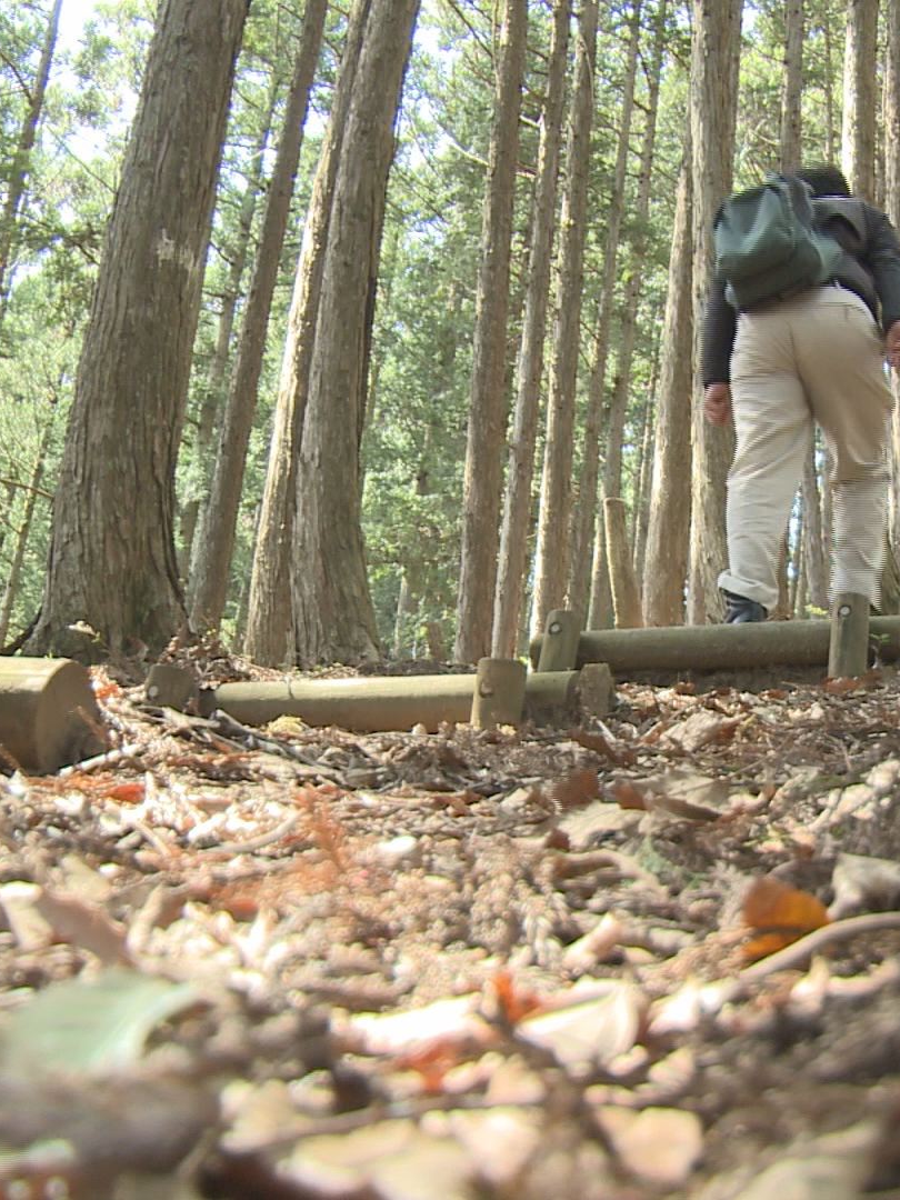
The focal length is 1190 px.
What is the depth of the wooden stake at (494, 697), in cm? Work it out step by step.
Endpoints: (492, 657), (492, 728)
Real size ~ 21.2 cm
Size in the image = 728 - 657 = 71 px
Depth = focal length * real size / size in the image = 1190 * 21.2 / 71 = 355.3 cm
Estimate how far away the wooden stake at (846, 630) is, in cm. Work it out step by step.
Endpoints: (853, 593), (847, 679)
Real size ~ 31.0 cm
Size in the image = sqrt((853 - 847)**2 + (679 - 593)**2) = 86 px
Depth = focal length * real size / size in the image = 1190 * 31.0 / 86 = 429.0 cm
